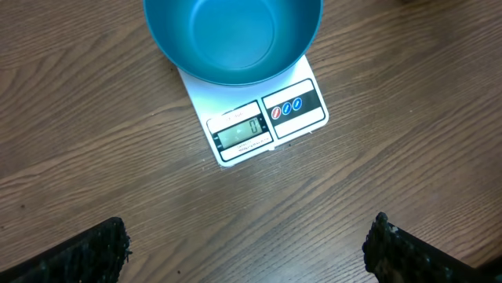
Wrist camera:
The lateral shift required before the jaws line up with the blue bowl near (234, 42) is 0.022 m left.
Distance from the claw tips to the scale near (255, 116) is estimated at 0.227 m.
Lining my fingers up with the display takes a sideways move of 0.013 m left.
Aiming the end effector at the blue bowl requires, in the camera image, a move up.
